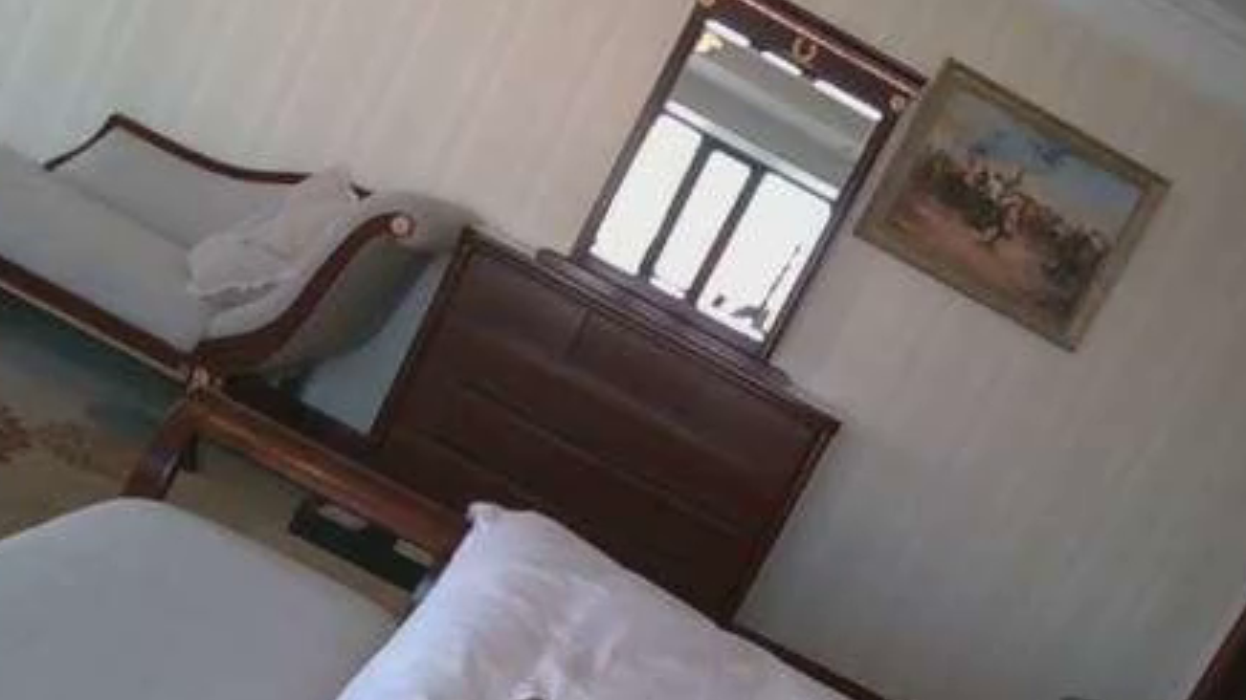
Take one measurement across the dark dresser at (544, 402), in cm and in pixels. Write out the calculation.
Actual size ≈ 113.2 cm
Opposite edges: (413, 339), (785, 519)
Apparent size = sqrt((785 - 413)^2 + (519 - 339)^2) = 413 px
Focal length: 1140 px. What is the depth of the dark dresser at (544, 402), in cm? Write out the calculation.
Distance from the camera = focal length * actual size / apparent size = 1140 * 113.2 / 413 = 312.5 cm
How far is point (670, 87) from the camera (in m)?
3.383
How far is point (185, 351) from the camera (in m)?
2.807
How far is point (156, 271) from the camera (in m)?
2.880
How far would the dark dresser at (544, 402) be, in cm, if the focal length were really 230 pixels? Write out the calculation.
Distance from the camera = focal length * actual size / apparent size = 230 * 113.2 / 413 = 63.0 cm
